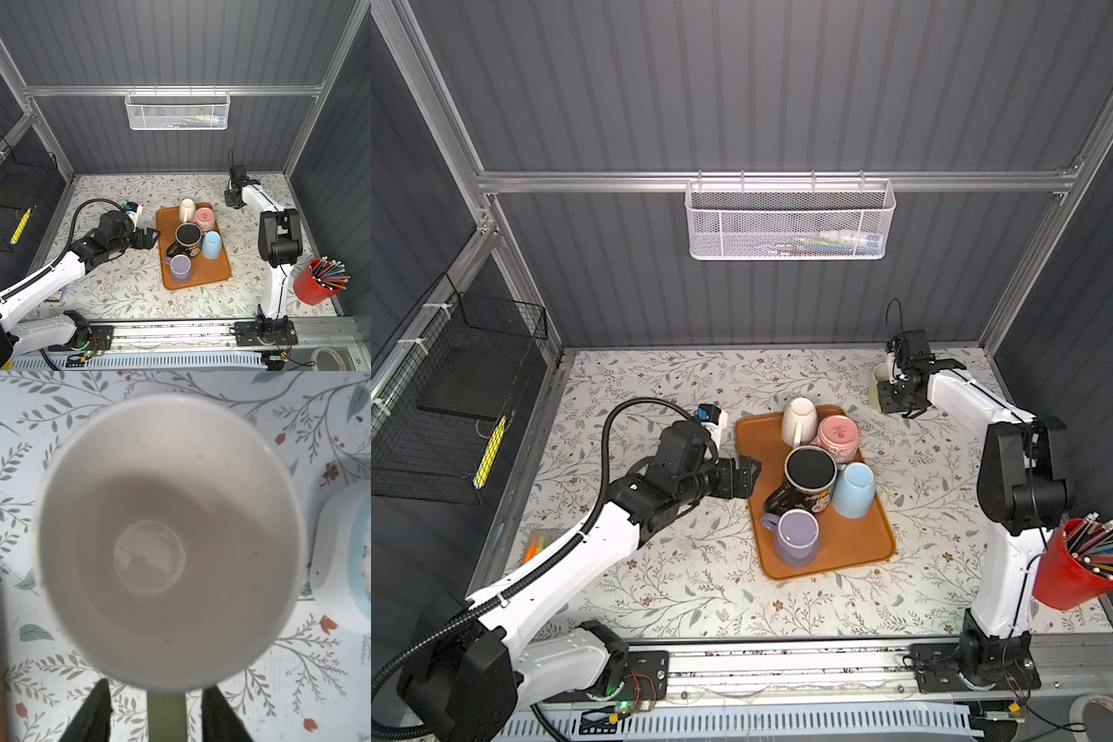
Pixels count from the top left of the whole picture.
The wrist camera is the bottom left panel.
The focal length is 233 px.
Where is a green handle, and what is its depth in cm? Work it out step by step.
Pixel: (167, 727)
Edges: (147, 729), (187, 727)
Span in the image = √((187 - 147)² + (729 - 727)²) = 40 px
Actual span ≈ 1.3 cm
Distance = focal length × actual span / span in the image = 233 × 1.3 / 40 = 7.6 cm
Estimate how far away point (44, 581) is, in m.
0.064
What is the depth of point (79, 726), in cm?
6.9
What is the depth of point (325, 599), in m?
0.164
